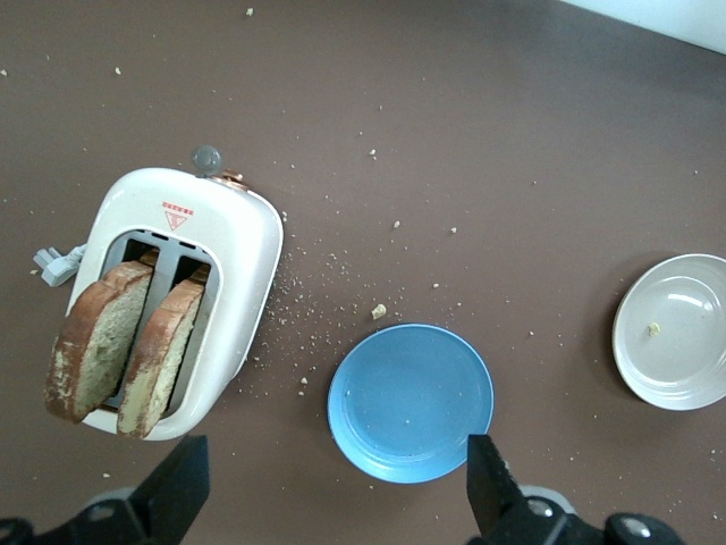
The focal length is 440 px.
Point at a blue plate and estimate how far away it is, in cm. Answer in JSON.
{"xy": [412, 391], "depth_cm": 53.4}
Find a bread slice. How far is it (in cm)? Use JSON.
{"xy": [94, 341], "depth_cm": 28.4}
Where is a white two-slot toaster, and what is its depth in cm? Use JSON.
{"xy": [208, 220], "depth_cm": 33.8}
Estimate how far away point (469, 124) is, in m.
0.504
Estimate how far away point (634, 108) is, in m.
0.516
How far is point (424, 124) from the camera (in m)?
0.500
